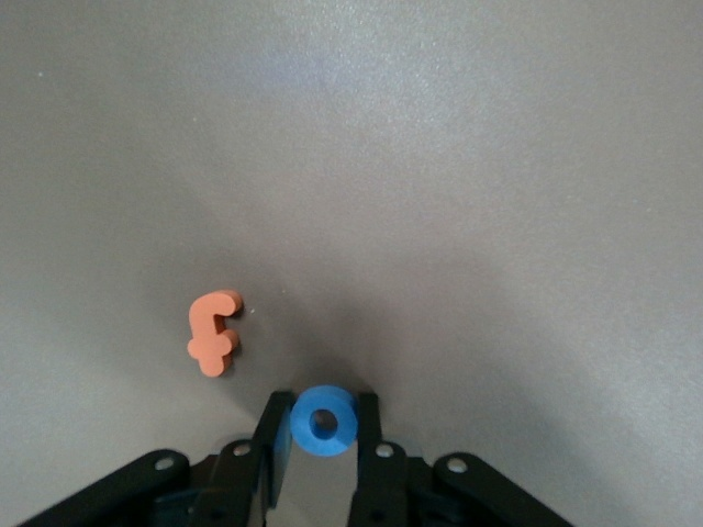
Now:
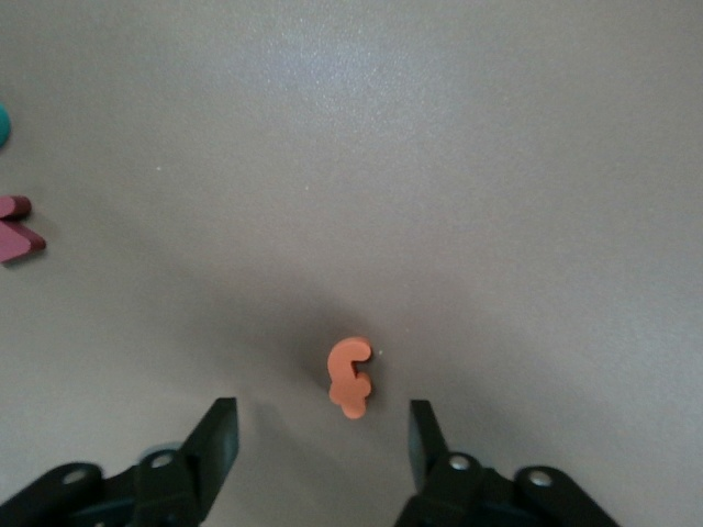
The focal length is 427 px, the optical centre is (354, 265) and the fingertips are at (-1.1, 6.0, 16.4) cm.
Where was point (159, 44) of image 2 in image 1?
out of view
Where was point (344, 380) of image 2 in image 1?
[205, 334]
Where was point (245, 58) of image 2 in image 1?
out of view
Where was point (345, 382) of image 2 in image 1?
[205, 336]
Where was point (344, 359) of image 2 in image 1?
[207, 311]
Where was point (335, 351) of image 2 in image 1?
[199, 302]
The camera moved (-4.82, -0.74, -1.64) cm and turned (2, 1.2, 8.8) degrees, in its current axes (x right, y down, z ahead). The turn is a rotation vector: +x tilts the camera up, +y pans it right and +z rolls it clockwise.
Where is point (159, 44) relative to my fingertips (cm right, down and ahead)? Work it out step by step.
In image 1: out of view, so can't triangulate
Estimated depth ≈ 16.5 cm
Right of the camera ≈ -7.6 cm
Down from the camera ≈ -8.7 cm
Offset = (right, down, depth) - fingertips = (-7.6, -8.7, 16.5) - (-1.1, 6.0, 16.4) = (-6.5, -14.7, 0.1) cm
Between the fingers? no
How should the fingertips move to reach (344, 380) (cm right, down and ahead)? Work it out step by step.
In image 1: (205, 334)
Lens distortion: small
Without the rotation = (205, 334) rotated by (-2, -1.2, -8.8) degrees = (207, 373)
Parallax in x = 207 - 344 = -137 px
Pixels from centre = 207 - 354 = -147 px
Depth = (focal length × move right - pixels from centre × move ahead) / parallax = (427 × (-4.82) - (-147) × (-1.64)) / (-137) = (-2058.14 - 241.08) / (-137) = -2299.22 / (-137) = 16.8 cm
Right of the camera = (x - centre x) × depth / focal length = (344 - 354) × 16.8 / 427 = -0.4 cm
Down from the camera = (y - centre y) × depth / focal length = (380 - 265) × 16.8 / 427 = 4.5 cm
Offset = (right, down, depth) - fingertips = (-0.4, 4.5, 16.8) - (-1.1, 6.0, 16.4) = (0.7, -1.5, 0.4) cm
Between the fingers? maybe
